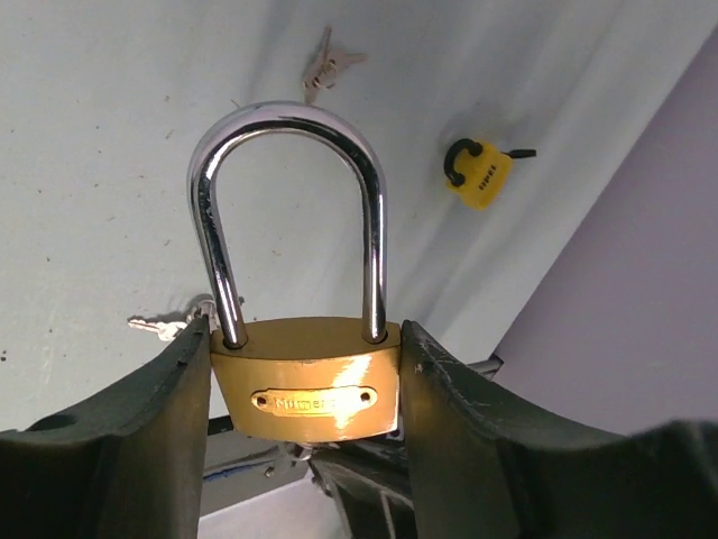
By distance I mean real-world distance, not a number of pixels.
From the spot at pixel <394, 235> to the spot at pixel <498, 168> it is 0.097 m.
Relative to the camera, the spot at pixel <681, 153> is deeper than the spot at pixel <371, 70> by 0.349 m.
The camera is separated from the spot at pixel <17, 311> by 0.225 m.
